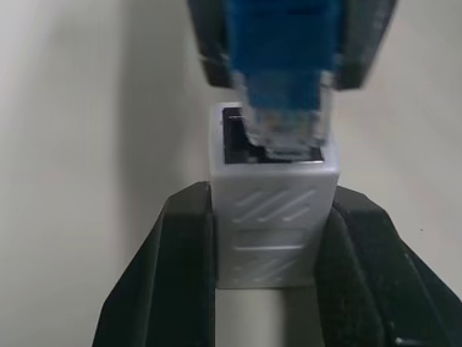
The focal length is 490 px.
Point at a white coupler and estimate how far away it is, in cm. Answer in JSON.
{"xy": [271, 214], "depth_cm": 8.0}
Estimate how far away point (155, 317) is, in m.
0.062
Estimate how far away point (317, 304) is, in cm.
9.8
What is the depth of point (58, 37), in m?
0.166
